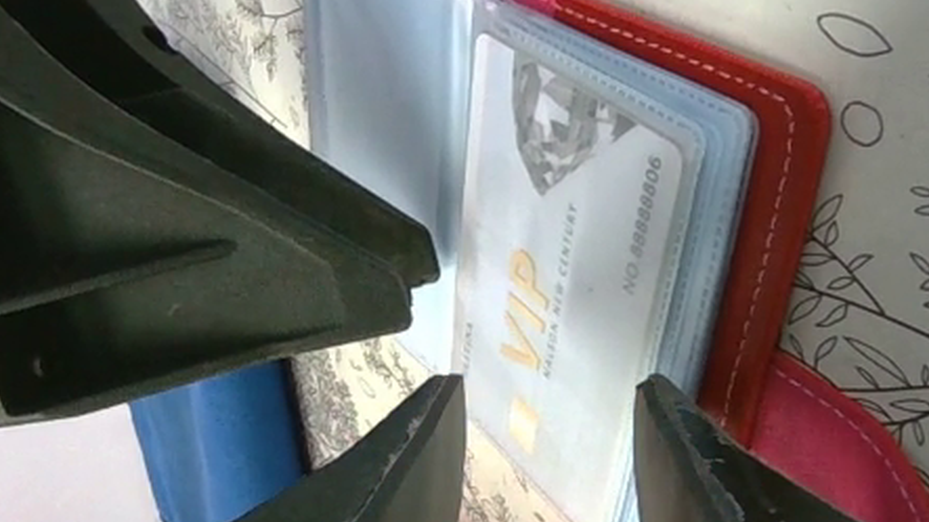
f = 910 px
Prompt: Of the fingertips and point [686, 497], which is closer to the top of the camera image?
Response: the fingertips

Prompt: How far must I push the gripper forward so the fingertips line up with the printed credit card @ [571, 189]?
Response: 31 mm

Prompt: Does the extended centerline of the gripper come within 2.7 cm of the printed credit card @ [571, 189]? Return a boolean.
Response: true

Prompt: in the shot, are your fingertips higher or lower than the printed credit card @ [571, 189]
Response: lower

